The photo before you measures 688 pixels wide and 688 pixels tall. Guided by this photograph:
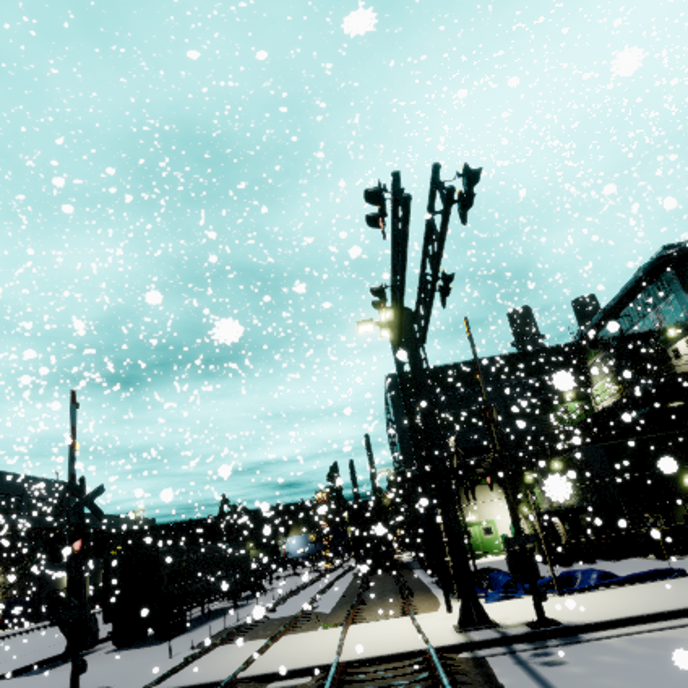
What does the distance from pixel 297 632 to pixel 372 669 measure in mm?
7251

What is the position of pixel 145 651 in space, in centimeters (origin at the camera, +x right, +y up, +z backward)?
(-839, -1287, -2240)

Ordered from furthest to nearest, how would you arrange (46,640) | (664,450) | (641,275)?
(46,640), (641,275), (664,450)

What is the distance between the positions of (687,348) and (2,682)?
34.4 meters

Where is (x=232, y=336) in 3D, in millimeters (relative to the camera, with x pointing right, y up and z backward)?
(-311, 24, -1441)

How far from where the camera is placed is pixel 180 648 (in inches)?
768

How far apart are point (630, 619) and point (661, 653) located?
2.13 meters

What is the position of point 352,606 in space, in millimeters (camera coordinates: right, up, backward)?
(313, -9871, -20302)

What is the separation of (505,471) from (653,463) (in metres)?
17.1

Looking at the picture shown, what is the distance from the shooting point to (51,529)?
6329cm

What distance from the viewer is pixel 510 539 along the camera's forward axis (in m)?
12.9

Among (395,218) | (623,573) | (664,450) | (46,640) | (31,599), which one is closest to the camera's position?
(395,218)

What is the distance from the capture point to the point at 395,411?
4372 centimetres

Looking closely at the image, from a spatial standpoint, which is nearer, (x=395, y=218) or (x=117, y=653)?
(x=395, y=218)

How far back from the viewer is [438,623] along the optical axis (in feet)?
49.0

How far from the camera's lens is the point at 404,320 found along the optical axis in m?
16.3

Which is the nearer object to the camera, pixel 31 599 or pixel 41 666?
pixel 41 666

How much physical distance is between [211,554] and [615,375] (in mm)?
30382

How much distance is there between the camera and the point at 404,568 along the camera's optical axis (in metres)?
41.0

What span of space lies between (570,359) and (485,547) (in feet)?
55.2

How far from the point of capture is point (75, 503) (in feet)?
45.1

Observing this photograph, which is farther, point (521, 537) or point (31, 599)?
point (31, 599)

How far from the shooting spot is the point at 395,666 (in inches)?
455
